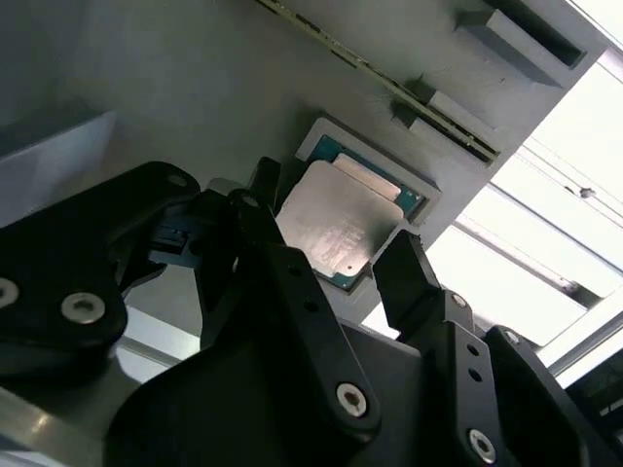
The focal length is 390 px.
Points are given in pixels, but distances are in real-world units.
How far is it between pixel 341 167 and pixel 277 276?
0.073 m

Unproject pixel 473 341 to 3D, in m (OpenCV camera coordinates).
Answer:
(0.041, 0.027, 0.095)

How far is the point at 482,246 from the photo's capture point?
181mm

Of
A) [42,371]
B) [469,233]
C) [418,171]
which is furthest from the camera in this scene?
[469,233]

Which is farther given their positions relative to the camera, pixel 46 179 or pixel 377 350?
pixel 46 179

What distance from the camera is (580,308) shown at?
0.196m

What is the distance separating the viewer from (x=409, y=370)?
0.086 m

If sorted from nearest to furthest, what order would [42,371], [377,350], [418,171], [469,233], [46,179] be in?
[42,371]
[377,350]
[46,179]
[418,171]
[469,233]

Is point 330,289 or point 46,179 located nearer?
point 46,179

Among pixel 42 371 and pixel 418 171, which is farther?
pixel 418 171

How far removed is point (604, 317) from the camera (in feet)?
0.650

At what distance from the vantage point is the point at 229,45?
0.449ft

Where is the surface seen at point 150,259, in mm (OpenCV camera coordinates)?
(-40, 7, 96)

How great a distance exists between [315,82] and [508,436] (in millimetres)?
125

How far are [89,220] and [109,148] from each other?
93 mm

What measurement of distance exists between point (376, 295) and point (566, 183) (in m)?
0.097

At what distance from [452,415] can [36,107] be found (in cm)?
17.6

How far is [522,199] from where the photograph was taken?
0.169 meters

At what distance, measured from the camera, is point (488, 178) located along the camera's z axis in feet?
0.519

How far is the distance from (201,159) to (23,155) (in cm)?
6.2

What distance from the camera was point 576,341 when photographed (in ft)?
0.678

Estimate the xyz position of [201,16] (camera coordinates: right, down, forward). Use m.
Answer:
(-0.038, -0.075, 0.133)

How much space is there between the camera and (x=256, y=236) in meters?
0.097
